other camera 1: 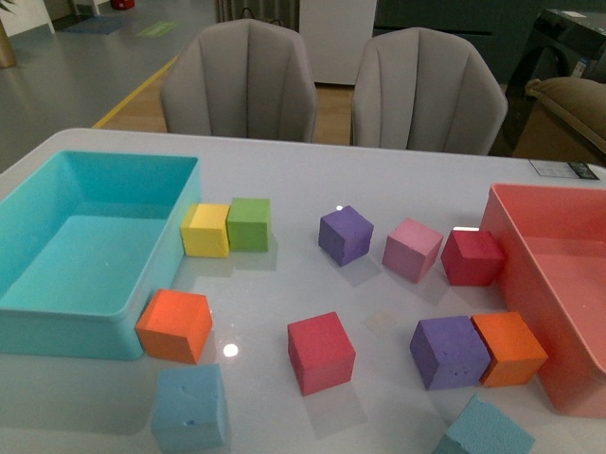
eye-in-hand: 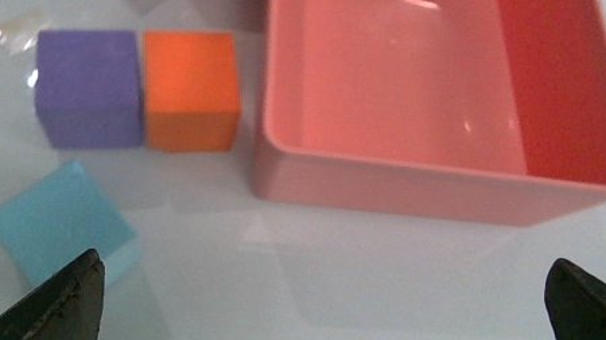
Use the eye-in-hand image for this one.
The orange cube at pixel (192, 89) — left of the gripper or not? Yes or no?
Yes.

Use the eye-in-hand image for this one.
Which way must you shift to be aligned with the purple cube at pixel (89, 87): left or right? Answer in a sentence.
The purple cube at pixel (89, 87) is positioned to the gripper's left.

